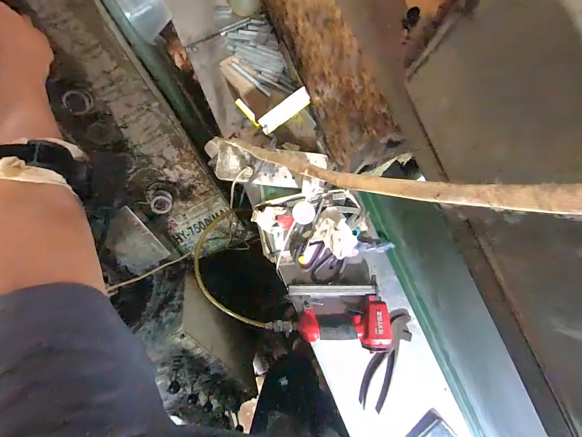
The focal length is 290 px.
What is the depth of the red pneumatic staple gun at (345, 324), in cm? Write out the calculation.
Endpoints: (295, 324), (391, 322)
True size ≈ 18.0 cm
Apparent size = √((391 − 295)² + (324 − 322)²) = 96 px
Depth = focal length × true size / apparent size = 290 × 18.0 / 96 = 54.4 cm
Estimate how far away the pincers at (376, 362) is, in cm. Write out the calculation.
Endpoints: (406, 309), (364, 408)
True size ≈ 21.0 cm
Apparent size = √((406 − 364)² + (408 − 309)²) = 108 px
Depth = focal length × true size / apparent size = 290 × 21.0 / 108 = 56.4 cm
